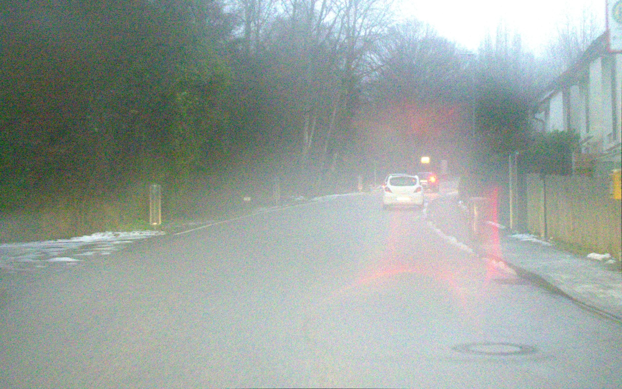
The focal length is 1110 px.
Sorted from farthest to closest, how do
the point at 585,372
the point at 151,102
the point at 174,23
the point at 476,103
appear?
the point at 476,103 → the point at 151,102 → the point at 174,23 → the point at 585,372

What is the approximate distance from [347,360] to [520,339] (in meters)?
2.16

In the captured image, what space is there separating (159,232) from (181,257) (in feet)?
24.9

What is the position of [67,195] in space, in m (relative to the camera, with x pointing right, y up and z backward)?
(-5.81, -0.13, -26.71)

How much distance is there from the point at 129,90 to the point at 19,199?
438 cm

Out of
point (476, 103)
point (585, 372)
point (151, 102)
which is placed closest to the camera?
point (585, 372)

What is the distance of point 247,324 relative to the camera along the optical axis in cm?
1110

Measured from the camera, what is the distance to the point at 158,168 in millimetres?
31815

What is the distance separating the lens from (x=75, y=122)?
2664cm

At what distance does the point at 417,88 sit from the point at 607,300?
2535 inches

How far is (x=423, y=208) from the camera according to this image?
45713 mm

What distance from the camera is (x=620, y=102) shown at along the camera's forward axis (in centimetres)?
3218

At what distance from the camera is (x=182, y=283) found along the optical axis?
49.3 ft

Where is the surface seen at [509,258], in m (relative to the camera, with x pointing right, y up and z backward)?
(3.43, -1.15, -18.94)

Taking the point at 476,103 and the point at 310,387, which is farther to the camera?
the point at 476,103

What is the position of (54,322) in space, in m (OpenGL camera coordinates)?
(-2.52, -1.30, -11.03)

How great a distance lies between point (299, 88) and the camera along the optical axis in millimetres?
50086

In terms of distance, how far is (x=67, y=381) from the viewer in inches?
314

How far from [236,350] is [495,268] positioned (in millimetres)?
9071

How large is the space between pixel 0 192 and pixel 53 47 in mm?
3649

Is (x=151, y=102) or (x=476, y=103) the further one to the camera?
(x=476, y=103)

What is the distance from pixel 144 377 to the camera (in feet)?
27.1

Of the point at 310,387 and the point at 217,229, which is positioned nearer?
the point at 310,387
